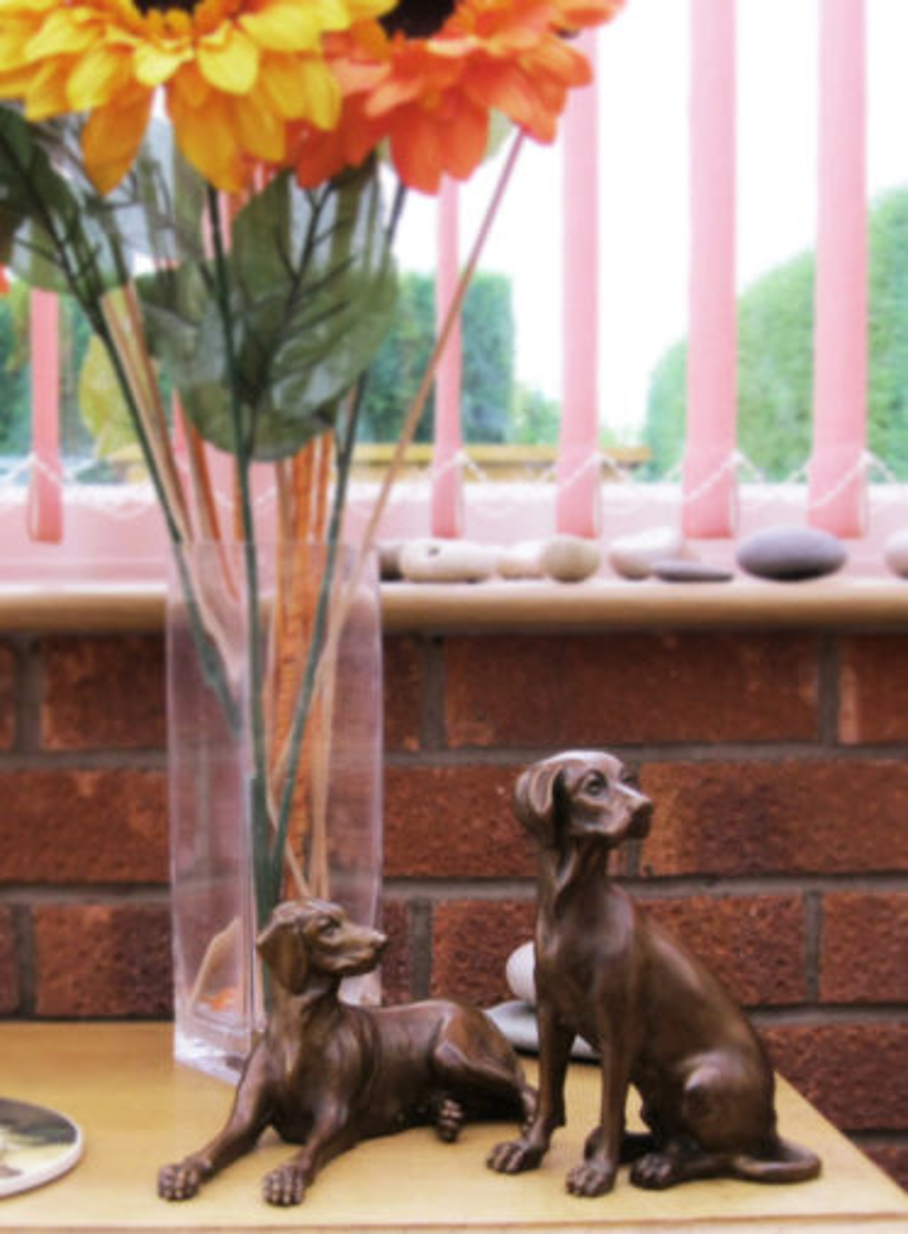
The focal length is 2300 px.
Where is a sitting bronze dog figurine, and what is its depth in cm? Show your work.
Pixel: (636, 1006)
Edge pixels: (544, 763), (699, 1176)
Apparent span = sqrt((699 - 544)^2 + (1176 - 763)^2) = 441 px
Real span ≈ 19.4 cm
Distance = focal length * real span / apparent span = 2300 * 19.4 / 441 = 101.2 cm
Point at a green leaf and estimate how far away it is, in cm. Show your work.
Pixel: (303, 307)
Edge pixels: (259, 458), (344, 176)
Apparent span = sqrt((344 - 259)^2 + (458 - 176)^2) = 295 px
Real span ≈ 14.1 cm
Distance = focal length * real span / apparent span = 2300 * 14.1 / 295 = 109.9 cm
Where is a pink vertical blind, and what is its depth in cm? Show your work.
Pixel: (580, 315)
Edge pixels: (580, 534), (590, 32)
Apparent span = sqrt((590 - 580)^2 + (534 - 32)^2) = 502 px
Real span ≈ 30.1 cm
Distance = focal length * real span / apparent span = 2300 * 30.1 / 502 = 137.9 cm
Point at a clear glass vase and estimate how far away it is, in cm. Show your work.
Pixel: (256, 777)
Edge pixels: (232, 1074), (290, 548)
Apparent span = sqrt((290 - 232)^2 + (1074 - 548)^2) = 529 px
Real span ≈ 25.9 cm
Distance = focal length * real span / apparent span = 2300 * 25.9 / 529 = 112.6 cm
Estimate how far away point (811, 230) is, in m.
1.42
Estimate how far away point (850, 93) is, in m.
1.38
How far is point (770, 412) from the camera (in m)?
1.42
